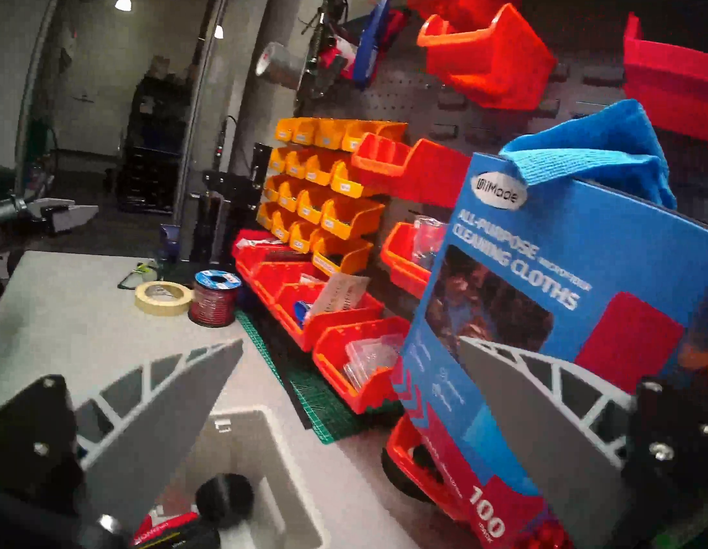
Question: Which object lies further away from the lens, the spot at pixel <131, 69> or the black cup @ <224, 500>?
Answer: spot at pixel <131, 69>

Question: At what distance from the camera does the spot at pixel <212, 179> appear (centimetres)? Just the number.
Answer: 70.0

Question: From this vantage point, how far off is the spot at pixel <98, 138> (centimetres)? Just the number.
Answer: 388.7

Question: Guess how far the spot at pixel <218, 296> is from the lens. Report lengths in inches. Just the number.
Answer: 23.8

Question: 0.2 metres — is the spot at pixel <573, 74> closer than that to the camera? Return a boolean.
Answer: False

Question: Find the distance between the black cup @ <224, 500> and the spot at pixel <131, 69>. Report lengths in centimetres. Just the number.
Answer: 562.3

